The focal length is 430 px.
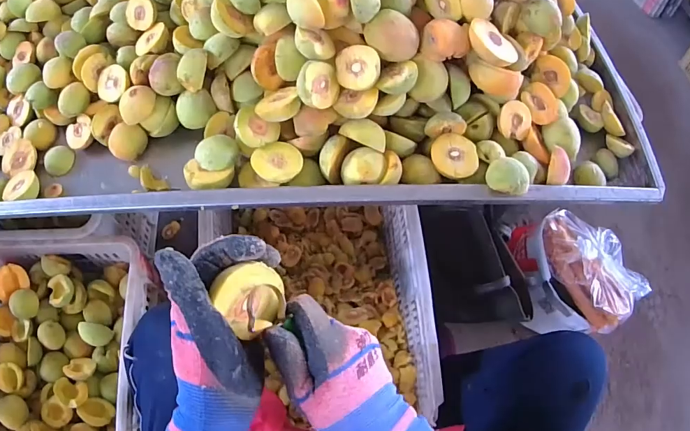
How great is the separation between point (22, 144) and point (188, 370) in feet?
1.728

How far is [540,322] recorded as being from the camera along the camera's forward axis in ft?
2.767

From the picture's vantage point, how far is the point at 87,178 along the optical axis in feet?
1.806

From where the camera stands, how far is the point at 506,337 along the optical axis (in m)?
0.940

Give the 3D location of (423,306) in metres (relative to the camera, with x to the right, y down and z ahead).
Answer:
(0.125, 0.137, 0.647)

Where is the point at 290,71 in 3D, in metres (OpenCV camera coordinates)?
(-0.062, -0.180, 0.513)

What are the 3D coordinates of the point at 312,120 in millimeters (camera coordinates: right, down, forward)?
(-38, -117, 521)

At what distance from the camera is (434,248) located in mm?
853

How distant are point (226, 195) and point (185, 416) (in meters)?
0.300

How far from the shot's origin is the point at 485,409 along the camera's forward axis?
0.488m

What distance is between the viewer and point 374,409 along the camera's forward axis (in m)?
0.285

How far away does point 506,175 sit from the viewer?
51.1cm

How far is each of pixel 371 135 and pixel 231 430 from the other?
38.1 cm

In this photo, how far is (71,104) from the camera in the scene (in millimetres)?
529

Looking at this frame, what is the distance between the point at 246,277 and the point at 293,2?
33.5cm

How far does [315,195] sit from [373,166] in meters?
0.082

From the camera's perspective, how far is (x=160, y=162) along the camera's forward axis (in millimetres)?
566
